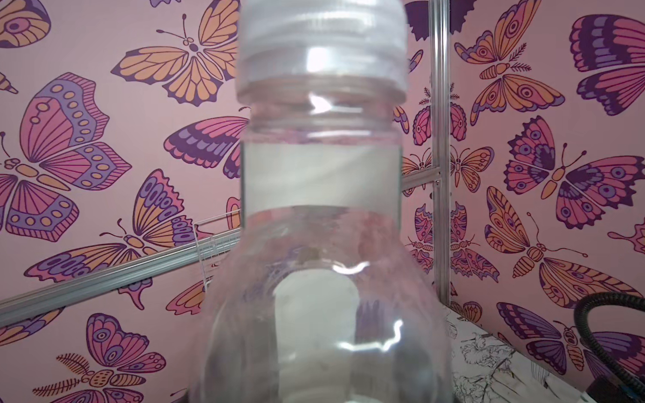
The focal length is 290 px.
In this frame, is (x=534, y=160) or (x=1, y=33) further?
(x=534, y=160)

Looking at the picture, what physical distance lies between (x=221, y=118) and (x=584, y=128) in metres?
0.70

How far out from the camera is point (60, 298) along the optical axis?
472 mm

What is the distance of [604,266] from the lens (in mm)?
574

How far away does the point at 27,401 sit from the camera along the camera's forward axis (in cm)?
50.7

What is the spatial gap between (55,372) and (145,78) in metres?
0.51

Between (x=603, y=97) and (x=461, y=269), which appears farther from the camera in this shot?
(x=461, y=269)

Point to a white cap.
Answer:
[323,40]

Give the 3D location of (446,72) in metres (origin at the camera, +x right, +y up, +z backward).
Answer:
(0.333, 0.327, -0.764)

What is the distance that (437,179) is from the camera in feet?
2.78

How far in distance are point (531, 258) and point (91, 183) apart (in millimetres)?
931

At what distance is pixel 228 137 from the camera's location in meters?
0.58

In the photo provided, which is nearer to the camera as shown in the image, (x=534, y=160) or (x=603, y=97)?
(x=603, y=97)

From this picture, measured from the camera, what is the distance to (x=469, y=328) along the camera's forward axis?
829 millimetres

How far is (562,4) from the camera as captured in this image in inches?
20.60

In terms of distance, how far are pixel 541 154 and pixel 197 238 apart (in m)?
0.74

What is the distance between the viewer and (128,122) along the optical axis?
0.50m

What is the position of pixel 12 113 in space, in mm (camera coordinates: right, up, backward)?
(-464, 124, -426)
